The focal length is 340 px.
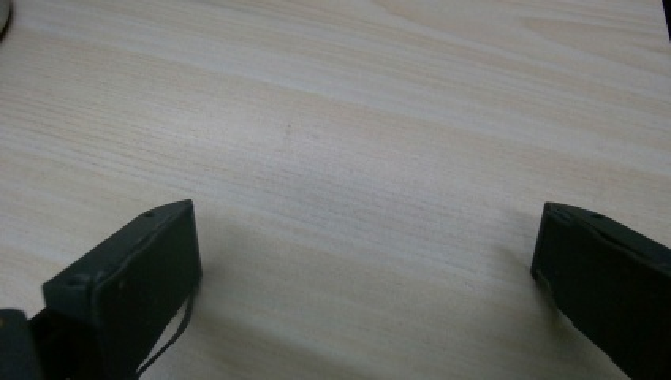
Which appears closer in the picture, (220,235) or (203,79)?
(220,235)

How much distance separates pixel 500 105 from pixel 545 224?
0.203 feet

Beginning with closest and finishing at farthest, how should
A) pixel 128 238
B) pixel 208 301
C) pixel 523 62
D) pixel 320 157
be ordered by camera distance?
pixel 128 238
pixel 208 301
pixel 320 157
pixel 523 62

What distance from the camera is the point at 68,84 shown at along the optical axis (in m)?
0.131

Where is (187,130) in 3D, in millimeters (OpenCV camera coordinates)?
(-52, -21, 122)

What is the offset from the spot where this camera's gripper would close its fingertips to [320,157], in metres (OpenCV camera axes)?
(-0.014, -0.020, 0.005)

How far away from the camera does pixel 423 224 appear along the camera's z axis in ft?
0.352

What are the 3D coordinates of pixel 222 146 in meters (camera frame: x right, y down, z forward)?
(-0.039, -0.015, 0.119)

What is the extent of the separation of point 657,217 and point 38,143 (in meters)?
0.208

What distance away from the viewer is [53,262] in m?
0.099

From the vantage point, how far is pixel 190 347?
8.9 centimetres

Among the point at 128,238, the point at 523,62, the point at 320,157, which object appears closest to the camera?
the point at 128,238

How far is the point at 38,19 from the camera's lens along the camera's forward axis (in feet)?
0.484

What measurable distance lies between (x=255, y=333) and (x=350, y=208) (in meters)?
0.045

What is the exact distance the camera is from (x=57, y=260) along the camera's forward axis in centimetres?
9.9

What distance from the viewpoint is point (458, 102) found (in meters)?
0.129

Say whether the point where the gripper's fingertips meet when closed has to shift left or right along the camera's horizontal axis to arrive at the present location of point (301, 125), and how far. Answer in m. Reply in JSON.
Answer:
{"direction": "left", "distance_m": 0.021}

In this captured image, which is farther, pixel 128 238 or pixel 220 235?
pixel 220 235

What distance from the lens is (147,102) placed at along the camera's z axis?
128mm

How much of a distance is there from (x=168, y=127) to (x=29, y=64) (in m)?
0.069

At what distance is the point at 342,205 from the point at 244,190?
1.27 inches

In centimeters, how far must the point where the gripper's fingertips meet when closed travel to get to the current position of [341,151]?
2.4

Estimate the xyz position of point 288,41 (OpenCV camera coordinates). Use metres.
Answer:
(-0.019, -0.062, 0.142)

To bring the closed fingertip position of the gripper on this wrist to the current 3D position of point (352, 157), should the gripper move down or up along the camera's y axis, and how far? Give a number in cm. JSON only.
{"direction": "up", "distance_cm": 2.0}

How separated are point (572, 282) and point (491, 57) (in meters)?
0.099

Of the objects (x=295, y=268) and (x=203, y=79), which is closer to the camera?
(x=295, y=268)

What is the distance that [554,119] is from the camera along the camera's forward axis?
0.126 m
